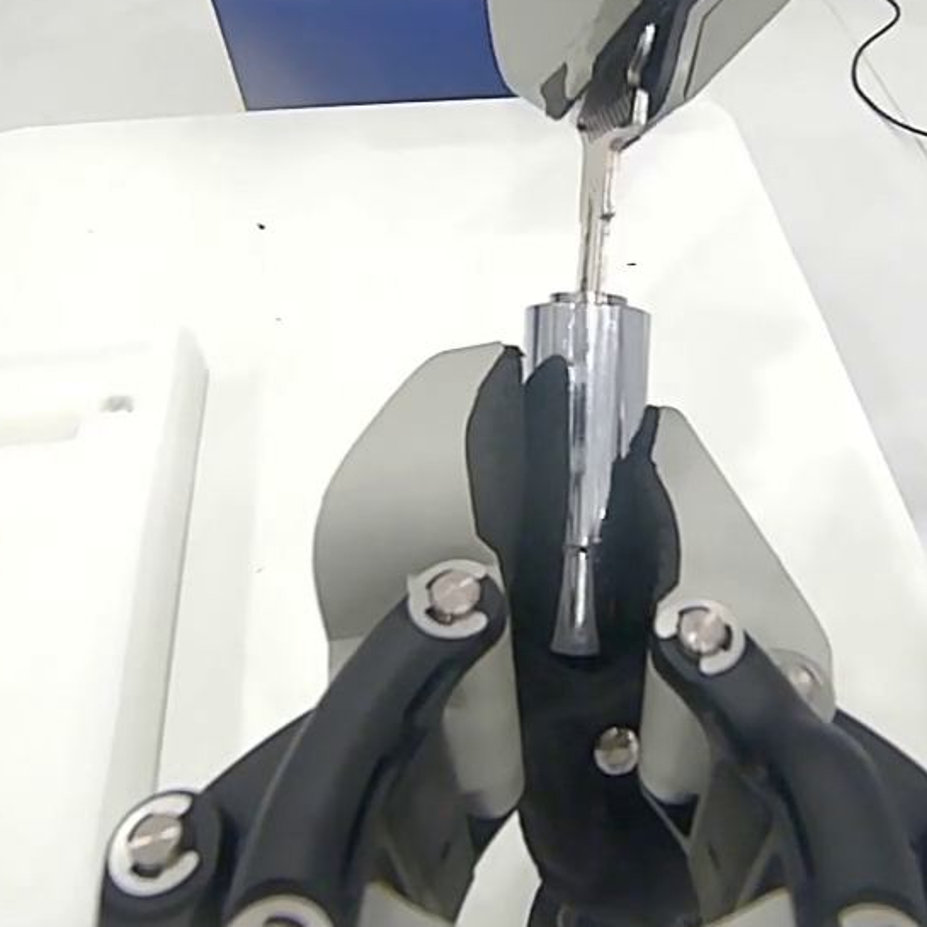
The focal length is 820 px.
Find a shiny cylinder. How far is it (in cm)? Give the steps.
Pixel: (587, 332)
Opposite edges: (587, 295), (587, 654)
Span in the image = 654 - 295 = 359 px
Physical span ≈ 5.2 cm
Depth = focal length * physical span / span in the image = 820 * 5.2 / 359 = 11.9 cm
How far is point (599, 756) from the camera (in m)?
0.112
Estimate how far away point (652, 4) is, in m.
0.104
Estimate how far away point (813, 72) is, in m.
1.813
